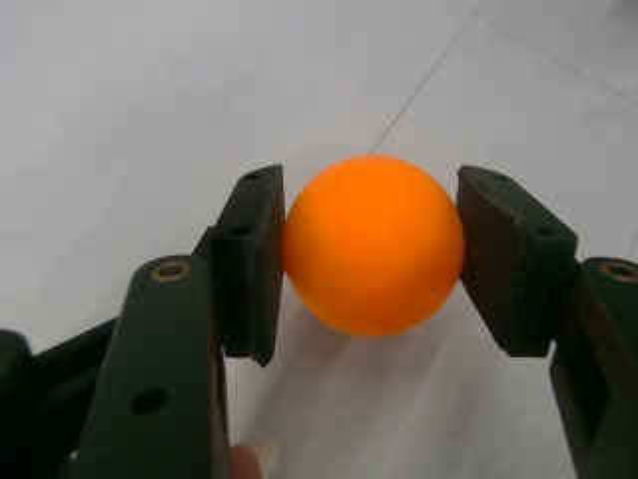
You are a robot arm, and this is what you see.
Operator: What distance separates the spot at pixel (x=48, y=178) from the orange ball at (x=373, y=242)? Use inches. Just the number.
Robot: 4.5
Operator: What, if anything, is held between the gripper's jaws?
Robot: An orange ball
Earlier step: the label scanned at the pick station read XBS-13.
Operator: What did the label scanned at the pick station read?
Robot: XBS-13
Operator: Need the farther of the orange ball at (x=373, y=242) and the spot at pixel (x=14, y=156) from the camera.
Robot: spot at pixel (x=14, y=156)
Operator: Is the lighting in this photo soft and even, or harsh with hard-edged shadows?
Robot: Soft and even
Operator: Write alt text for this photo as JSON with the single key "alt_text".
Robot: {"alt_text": "An orange ball held between two black gripper jaws above a pale surface with thin dark lines."}
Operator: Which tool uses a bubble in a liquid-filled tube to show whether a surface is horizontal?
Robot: A spirit level
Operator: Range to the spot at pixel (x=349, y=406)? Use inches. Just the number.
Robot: 4.6
